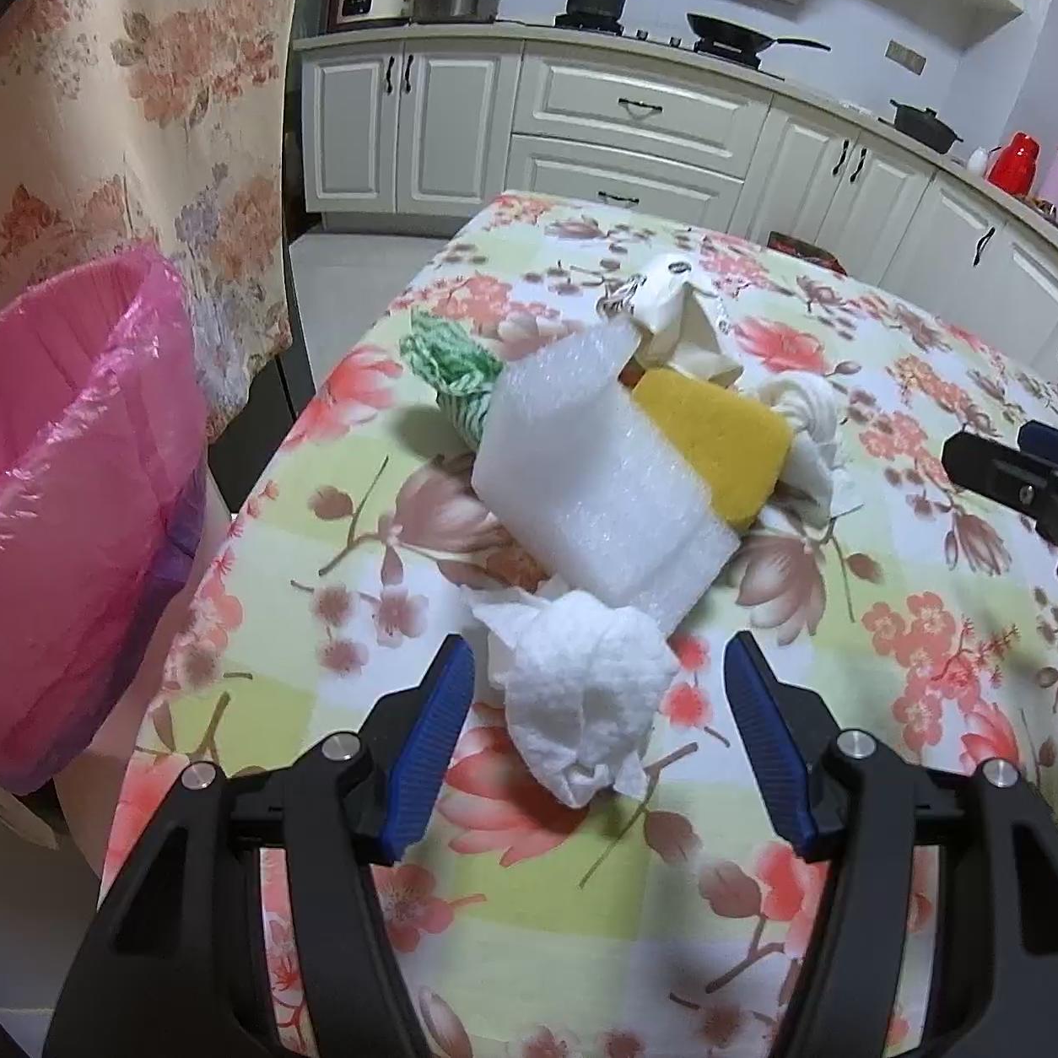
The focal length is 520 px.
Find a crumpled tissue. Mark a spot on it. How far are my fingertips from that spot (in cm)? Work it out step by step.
Where the fingertips would meet: pixel (599, 652), depth ≈ 13.1 cm
Crumpled tissue: pixel (582, 695), depth ≈ 12.3 cm
Forward = object depth − fingertip depth = 12.3 − 13.1 = -0.8 cm
Right of the fingertips ≈ -0.4 cm
Down from the fingertips ≈ 0.9 cm
Distance = √(forward² + right² + down²) = √((-0.8)² + (-0.4)² + 0.9²) = 1.3 cm
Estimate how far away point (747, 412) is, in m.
0.19
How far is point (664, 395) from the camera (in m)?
0.20
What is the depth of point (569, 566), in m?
0.15
